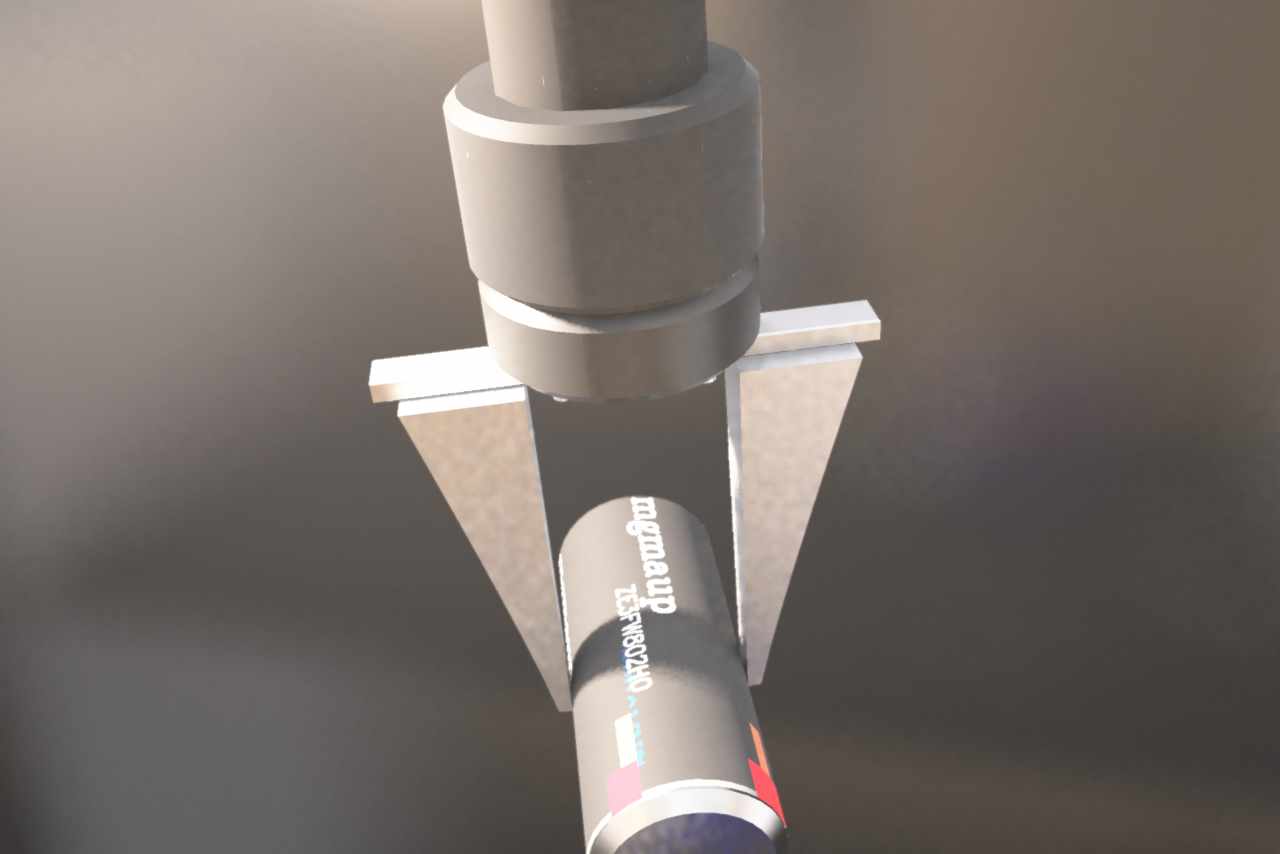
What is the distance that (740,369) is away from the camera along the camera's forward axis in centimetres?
30.0

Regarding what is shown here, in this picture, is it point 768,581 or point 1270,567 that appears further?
point 1270,567

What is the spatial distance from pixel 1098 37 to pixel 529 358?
29.8 centimetres

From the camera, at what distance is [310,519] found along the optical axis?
641 millimetres

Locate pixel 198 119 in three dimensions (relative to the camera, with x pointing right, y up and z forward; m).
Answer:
(-0.201, 0.140, 0.554)

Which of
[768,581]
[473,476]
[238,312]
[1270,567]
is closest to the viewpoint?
[473,476]

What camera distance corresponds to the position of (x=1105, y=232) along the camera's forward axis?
488 millimetres

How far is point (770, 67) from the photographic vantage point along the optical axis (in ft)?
1.602

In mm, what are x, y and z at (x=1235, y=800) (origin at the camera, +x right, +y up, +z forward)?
(290, -182, 592)

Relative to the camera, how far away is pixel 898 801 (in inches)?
25.10

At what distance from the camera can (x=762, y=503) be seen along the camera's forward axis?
0.324 metres

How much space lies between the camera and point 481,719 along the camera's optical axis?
0.677m

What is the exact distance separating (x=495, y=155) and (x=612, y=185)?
25mm

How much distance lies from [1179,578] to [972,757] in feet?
0.464

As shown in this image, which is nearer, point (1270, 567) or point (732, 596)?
point (1270, 567)

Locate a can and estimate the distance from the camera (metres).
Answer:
[661,690], 0.332 metres

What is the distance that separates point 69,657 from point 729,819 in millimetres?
560

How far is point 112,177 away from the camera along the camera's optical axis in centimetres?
57.7
